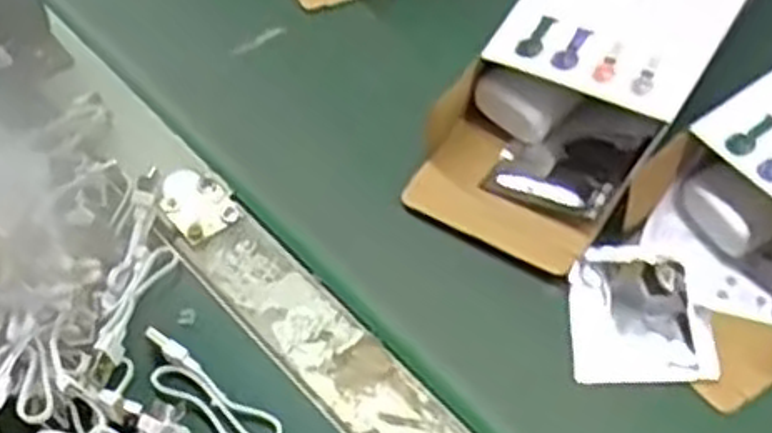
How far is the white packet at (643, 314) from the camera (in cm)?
45.7
